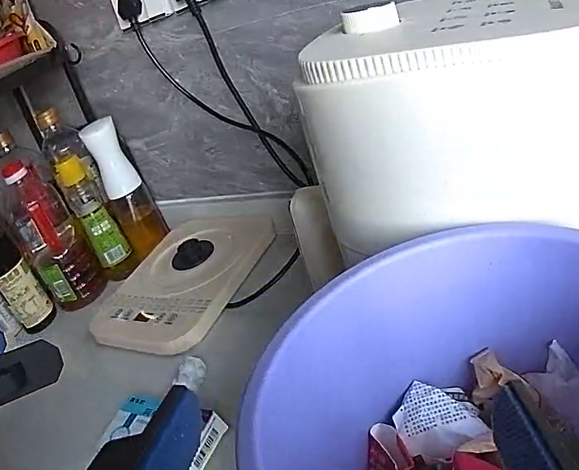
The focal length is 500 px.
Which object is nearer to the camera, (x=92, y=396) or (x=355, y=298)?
(x=355, y=298)

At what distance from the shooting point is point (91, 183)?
64.1 cm

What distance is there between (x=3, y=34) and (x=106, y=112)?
7.68 inches

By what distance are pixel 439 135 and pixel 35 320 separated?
2.017 feet

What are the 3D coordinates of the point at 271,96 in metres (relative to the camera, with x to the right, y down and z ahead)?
(-0.022, -0.155, 0.552)

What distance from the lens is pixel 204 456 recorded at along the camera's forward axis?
1.239 ft

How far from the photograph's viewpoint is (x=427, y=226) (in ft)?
0.879

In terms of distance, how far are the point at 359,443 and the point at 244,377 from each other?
205mm

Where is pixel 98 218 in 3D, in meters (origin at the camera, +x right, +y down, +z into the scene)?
(-0.260, -0.024, 0.650)

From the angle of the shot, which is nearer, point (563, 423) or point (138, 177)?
point (563, 423)

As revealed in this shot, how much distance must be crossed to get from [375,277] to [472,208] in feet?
0.208

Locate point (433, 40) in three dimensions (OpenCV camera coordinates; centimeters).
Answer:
(7.0, -9.8, 23.0)

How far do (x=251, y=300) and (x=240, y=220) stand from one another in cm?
14.1

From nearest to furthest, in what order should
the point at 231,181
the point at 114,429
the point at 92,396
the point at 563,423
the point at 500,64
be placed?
the point at 500,64 < the point at 563,423 < the point at 114,429 < the point at 92,396 < the point at 231,181

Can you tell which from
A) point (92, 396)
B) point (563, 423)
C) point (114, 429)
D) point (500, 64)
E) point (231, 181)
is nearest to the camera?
point (500, 64)

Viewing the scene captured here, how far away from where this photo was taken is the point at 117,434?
405mm

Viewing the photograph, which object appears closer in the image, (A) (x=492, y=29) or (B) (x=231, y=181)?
(A) (x=492, y=29)

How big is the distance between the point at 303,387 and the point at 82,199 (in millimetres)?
519

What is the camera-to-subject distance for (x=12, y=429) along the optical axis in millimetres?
486

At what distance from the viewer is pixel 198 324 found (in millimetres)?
495

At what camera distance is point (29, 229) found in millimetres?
608

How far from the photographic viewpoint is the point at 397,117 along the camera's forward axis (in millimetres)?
243

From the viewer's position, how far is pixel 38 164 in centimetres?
64.9
